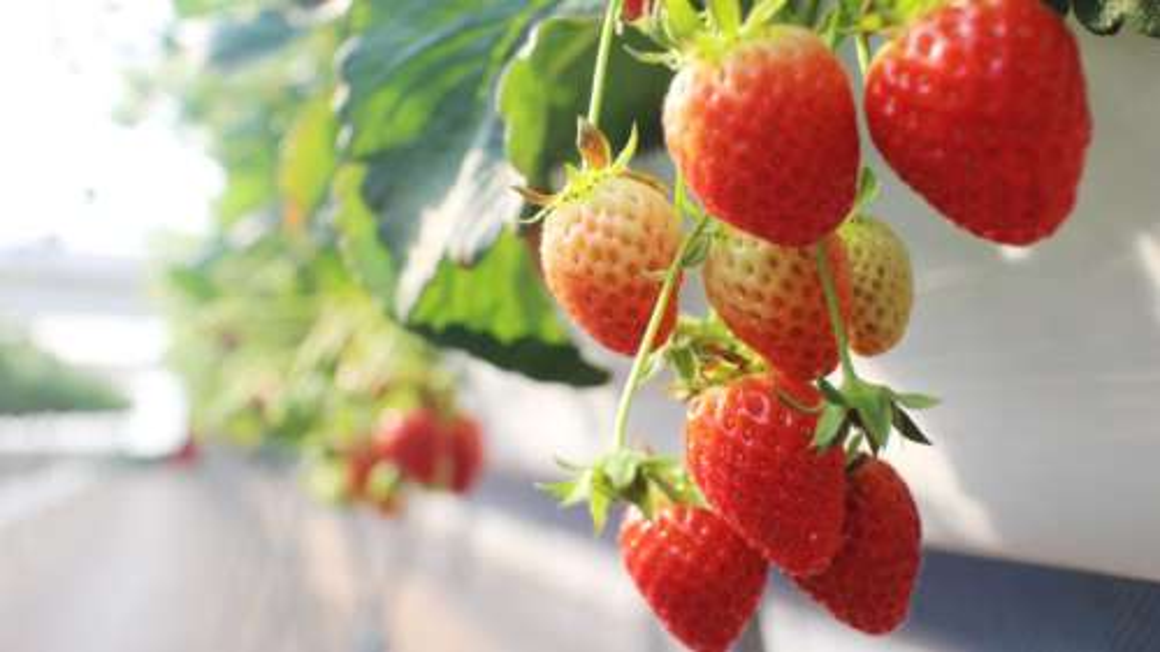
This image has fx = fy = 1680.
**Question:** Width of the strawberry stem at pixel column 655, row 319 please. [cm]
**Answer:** 0.2 cm

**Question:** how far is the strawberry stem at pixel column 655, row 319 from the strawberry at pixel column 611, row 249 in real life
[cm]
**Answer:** 2.1 cm

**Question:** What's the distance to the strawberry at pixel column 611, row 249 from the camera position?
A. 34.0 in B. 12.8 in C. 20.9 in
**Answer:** B. 12.8 in

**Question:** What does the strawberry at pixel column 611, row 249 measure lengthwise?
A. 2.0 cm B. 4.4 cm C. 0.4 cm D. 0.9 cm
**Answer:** B. 4.4 cm

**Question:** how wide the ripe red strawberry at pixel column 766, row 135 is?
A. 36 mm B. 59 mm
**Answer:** A. 36 mm

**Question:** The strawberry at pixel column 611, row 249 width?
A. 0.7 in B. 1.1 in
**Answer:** B. 1.1 in

